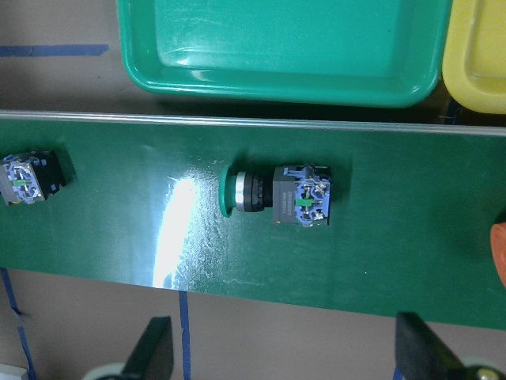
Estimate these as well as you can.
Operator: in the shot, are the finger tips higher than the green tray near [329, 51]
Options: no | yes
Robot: no
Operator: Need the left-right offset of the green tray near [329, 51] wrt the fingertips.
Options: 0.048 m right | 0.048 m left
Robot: 0.048 m right
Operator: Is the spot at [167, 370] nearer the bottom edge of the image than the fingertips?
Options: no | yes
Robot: yes
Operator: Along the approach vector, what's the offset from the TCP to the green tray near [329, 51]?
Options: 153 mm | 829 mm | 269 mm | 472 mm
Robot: 153 mm
